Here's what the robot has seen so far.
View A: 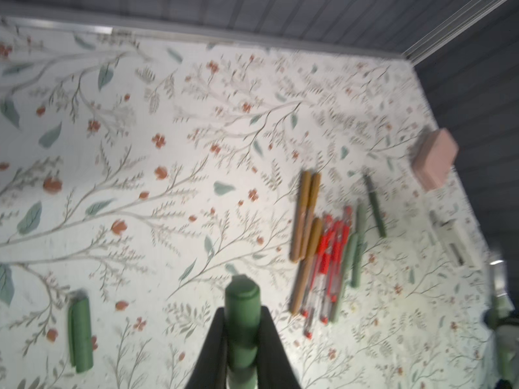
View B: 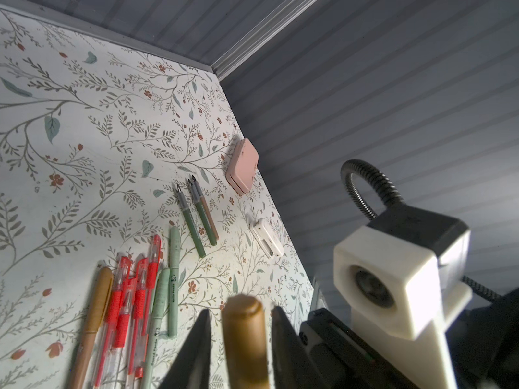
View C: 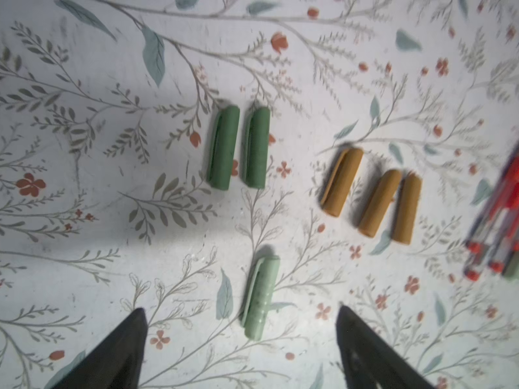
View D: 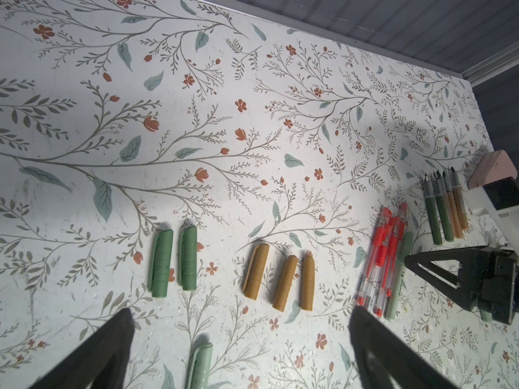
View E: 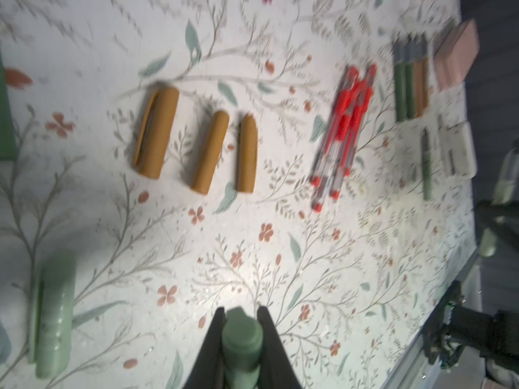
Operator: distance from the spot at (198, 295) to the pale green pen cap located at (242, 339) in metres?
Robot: about 0.107 metres
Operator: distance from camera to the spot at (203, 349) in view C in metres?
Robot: about 0.156 metres
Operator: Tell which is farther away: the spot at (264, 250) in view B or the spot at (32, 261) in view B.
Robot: the spot at (264, 250) in view B
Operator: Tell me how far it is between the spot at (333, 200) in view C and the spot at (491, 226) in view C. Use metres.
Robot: about 0.180 metres
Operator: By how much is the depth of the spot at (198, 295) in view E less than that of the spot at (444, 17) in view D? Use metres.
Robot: 0.320 metres
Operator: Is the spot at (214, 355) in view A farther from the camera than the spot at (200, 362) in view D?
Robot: no
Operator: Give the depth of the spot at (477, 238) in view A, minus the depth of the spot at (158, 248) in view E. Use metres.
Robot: 0.443 metres
